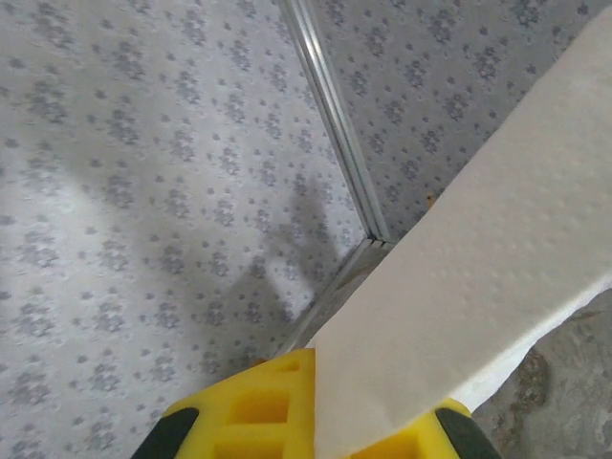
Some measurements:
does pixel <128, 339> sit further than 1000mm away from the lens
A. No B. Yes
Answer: A.
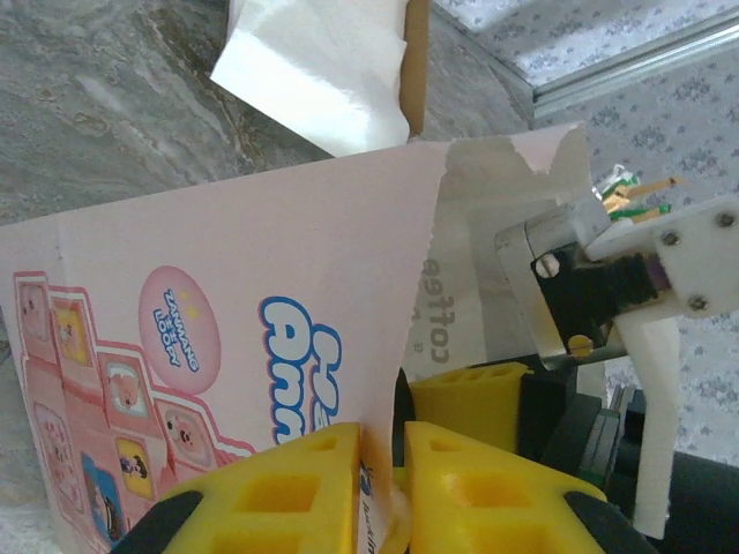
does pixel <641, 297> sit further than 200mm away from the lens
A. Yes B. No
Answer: B.
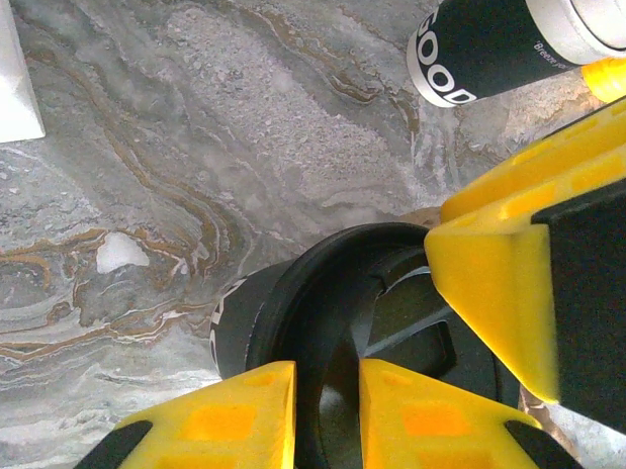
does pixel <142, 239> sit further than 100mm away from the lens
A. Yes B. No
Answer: A.
